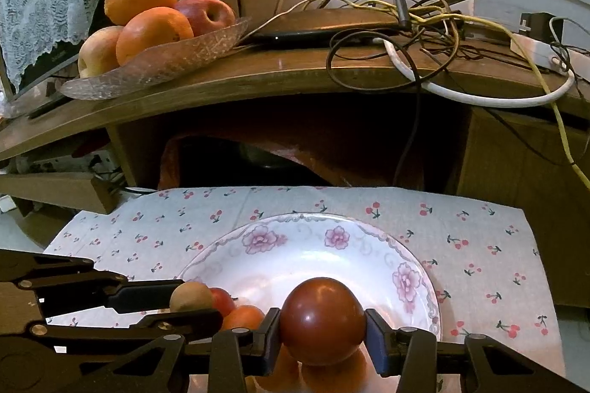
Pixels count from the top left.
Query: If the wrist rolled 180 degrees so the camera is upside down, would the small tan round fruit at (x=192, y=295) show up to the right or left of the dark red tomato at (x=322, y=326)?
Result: right
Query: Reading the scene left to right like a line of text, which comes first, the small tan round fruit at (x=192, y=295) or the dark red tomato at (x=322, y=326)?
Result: the small tan round fruit
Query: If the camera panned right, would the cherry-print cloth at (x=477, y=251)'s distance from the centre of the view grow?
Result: no
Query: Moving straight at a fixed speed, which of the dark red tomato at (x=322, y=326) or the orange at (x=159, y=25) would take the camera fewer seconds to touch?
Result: the dark red tomato
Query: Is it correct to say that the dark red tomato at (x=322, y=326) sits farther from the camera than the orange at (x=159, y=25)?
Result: no
